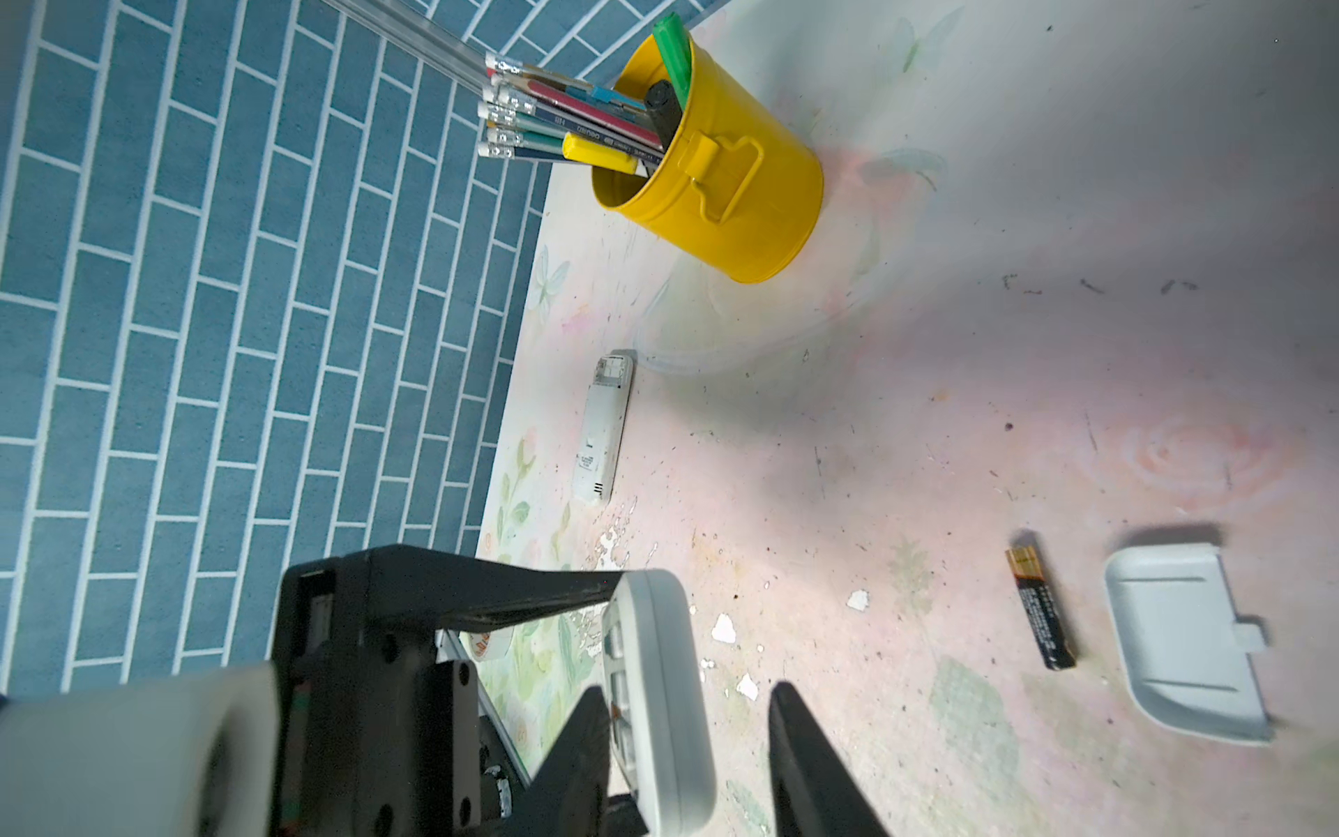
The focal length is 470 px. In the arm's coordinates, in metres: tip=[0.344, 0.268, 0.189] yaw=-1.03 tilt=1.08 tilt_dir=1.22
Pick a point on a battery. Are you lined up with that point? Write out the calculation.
Battery: pixel (1042, 609)
Going straight down, the gripper lands at: (986, 643)
Error right in the image ≈ 0.026 m
Error up in the image ≈ 0.014 m
Image right, in the arm's axes = (cos(yaw), sin(yaw)) = (cos(-1.03), sin(-1.03)) = (0.515, -0.857)
Image up, in the arm's axes = (-sin(yaw), cos(yaw)) = (0.857, 0.515)
Move = error right · image right + error up · image up = 0.026 · (0.515, -0.857) + 0.014 · (0.857, 0.515) = (0.025, -0.015) m
Goal = tip + move = (0.344, 0.268) + (0.025, -0.015) = (0.369, 0.253) m
Distance to move = √(0.025² + (-0.015)²) = 0.029 m
Lined up (within 0.02 m)? 0.029 ≥ 0.02, so no
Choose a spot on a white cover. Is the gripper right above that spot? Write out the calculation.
White cover: pixel (1188, 646)
Going straight down, the gripper lands at: (986, 643)
Error right in the image ≈ 0.063 m
Error up in the image ≈ 0.003 m
Image right, in the arm's axes = (cos(yaw), sin(yaw)) = (cos(-1.03), sin(-1.03)) = (0.515, -0.857)
Image up, in the arm's axes = (-sin(yaw), cos(yaw)) = (0.857, 0.515)
Move = error right · image right + error up · image up = 0.063 · (0.515, -0.857) + 0.003 · (0.857, 0.515) = (0.035, -0.052) m
Goal = tip + move = (0.344, 0.268) + (0.035, -0.052) = (0.379, 0.216) m
Distance to move = √(0.035² + (-0.052)²) = 0.063 m
Lined up (within 0.02 m)? 0.063 ≥ 0.02, so no
